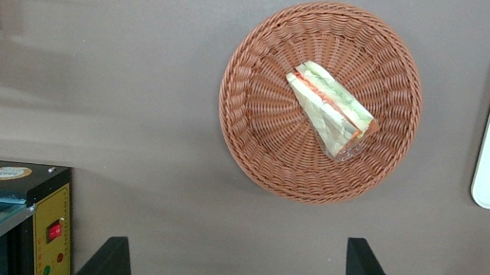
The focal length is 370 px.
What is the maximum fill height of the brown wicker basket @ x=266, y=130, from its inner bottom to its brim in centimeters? 4.5 cm
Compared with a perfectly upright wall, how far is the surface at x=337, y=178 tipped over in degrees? 39 deg
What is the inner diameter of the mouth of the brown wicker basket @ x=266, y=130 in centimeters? 27.4 cm
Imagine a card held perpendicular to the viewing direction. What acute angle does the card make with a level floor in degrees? 13 deg
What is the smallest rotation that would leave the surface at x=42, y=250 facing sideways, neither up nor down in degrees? 0 deg
